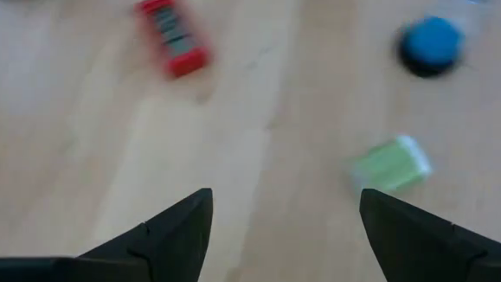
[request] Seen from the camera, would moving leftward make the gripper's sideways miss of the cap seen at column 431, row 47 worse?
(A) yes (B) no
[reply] A
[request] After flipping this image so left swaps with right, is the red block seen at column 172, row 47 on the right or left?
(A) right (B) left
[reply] A
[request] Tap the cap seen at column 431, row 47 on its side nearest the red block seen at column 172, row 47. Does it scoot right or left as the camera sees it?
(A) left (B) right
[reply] B
